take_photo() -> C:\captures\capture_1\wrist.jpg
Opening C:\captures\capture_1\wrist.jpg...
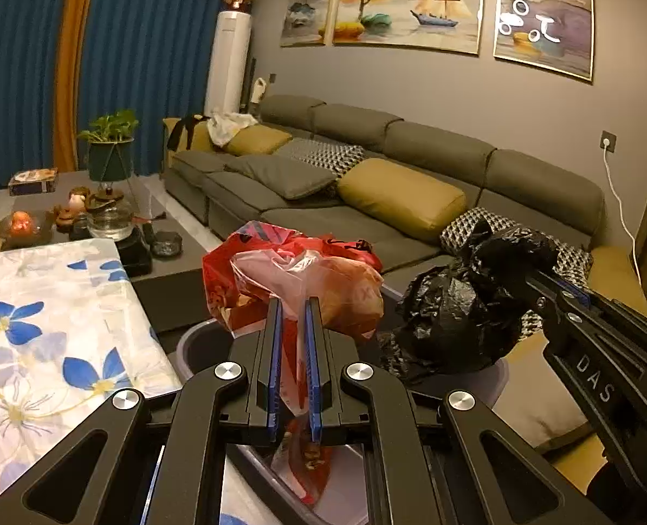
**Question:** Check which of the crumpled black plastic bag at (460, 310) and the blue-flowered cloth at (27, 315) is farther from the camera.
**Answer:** blue-flowered cloth

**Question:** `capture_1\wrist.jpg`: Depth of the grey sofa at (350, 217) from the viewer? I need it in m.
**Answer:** 1.57

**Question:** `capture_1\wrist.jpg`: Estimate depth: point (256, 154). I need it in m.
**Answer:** 1.93

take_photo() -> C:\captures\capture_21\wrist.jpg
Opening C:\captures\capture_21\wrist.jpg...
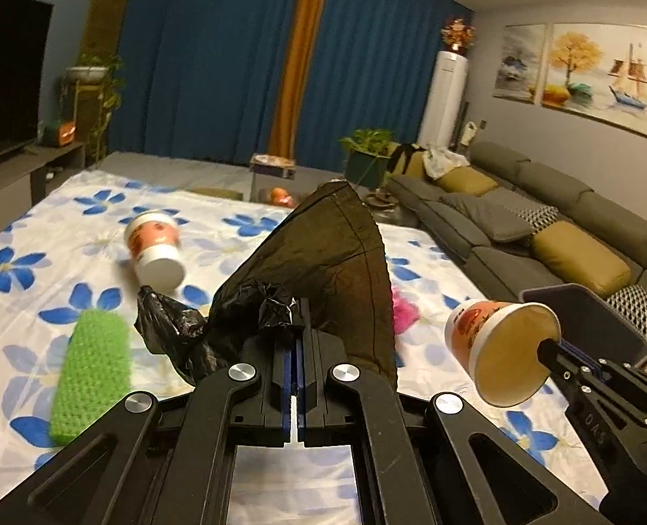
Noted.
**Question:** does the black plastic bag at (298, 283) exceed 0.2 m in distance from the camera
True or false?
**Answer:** False

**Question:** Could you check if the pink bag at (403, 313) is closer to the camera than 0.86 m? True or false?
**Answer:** True

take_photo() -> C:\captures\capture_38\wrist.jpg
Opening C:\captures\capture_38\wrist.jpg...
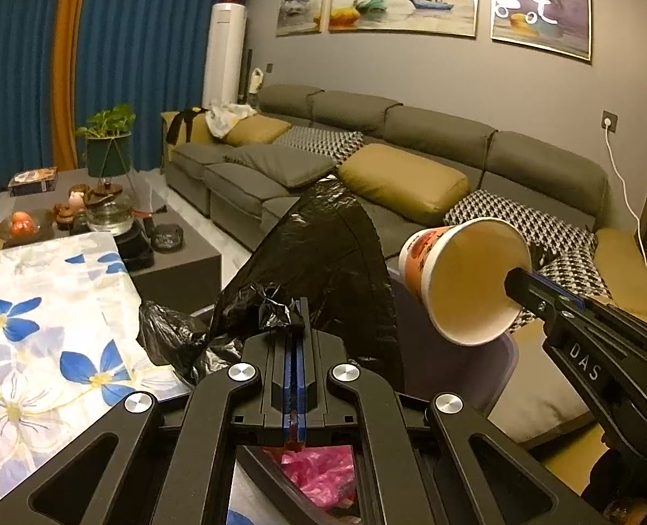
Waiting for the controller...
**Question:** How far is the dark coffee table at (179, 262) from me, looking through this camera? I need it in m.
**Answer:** 0.86

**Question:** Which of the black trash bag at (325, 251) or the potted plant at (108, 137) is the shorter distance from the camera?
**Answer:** black trash bag

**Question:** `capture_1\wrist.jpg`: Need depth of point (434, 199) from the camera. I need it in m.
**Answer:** 1.44

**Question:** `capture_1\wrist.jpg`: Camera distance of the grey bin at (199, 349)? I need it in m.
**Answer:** 0.27

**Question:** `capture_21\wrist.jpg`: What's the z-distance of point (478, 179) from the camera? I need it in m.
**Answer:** 2.34

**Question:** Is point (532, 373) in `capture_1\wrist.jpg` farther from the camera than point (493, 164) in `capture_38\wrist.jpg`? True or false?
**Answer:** False

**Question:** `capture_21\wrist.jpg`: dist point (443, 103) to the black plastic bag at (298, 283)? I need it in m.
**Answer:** 3.46

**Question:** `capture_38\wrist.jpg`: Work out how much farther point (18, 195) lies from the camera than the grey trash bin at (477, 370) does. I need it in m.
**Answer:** 0.71

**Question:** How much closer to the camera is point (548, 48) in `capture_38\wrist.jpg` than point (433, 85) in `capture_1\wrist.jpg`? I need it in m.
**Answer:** 0.58

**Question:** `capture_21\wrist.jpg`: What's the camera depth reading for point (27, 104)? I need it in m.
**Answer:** 1.07

